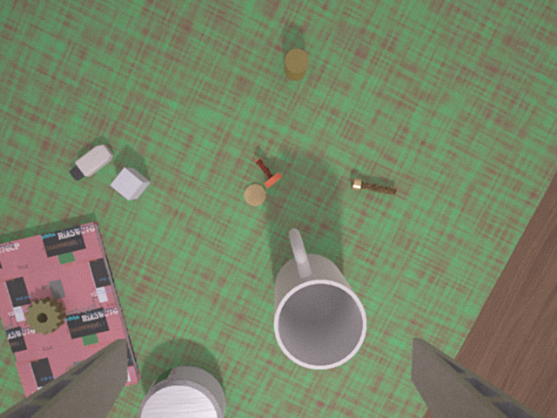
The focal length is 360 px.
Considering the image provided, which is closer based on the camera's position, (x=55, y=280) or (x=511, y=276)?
(x=55, y=280)

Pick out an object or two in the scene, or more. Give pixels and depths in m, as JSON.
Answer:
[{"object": "cylinder", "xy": [296, 64], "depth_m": 0.341}, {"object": "cube", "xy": [130, 183], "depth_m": 0.355}, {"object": "coin", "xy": [255, 195], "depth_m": 0.377}, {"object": "bolt", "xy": [268, 173], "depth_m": 0.365}, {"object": "plug", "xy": [91, 162], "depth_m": 0.365}, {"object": "can", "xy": [184, 395], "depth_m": 0.361}]

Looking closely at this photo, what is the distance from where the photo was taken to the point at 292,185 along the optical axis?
1.241ft

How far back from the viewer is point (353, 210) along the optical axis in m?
0.381

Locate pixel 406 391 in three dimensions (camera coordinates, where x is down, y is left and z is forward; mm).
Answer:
(200, -140, 399)

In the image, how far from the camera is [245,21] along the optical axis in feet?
1.194

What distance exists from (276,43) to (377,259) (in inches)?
9.69

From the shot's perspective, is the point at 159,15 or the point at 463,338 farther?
the point at 463,338

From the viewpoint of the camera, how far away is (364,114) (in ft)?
1.222

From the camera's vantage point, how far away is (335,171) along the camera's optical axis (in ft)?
1.238

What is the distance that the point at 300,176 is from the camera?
1.239 feet

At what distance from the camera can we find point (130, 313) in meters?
0.389

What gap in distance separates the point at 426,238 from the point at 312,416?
0.763 ft

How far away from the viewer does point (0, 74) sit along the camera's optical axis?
367 mm

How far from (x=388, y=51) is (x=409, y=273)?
0.231 metres

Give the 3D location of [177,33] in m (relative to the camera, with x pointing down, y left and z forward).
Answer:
(-0.176, 0.101, 0.365)

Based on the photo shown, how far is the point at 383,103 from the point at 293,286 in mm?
212

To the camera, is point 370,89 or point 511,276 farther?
point 511,276
